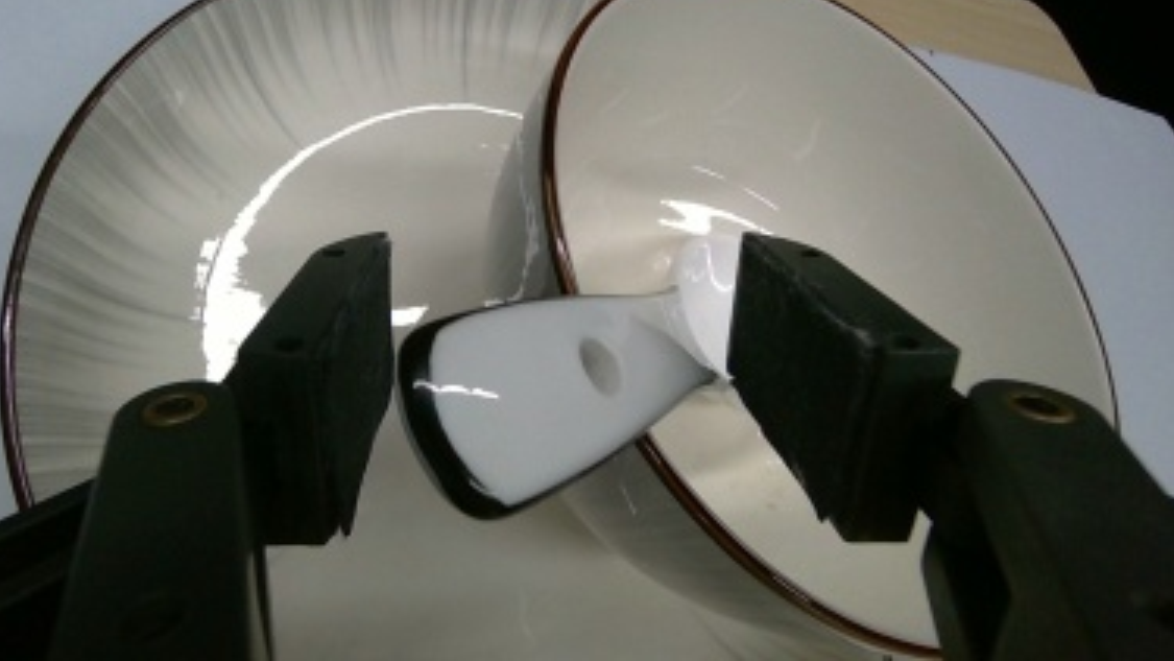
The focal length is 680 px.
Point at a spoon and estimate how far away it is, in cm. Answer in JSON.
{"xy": [540, 380], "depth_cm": 6.1}
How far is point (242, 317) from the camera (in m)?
0.132
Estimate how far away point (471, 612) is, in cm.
12.6
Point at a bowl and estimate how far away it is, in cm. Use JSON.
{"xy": [734, 117], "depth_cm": 14.2}
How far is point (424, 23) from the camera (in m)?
0.165
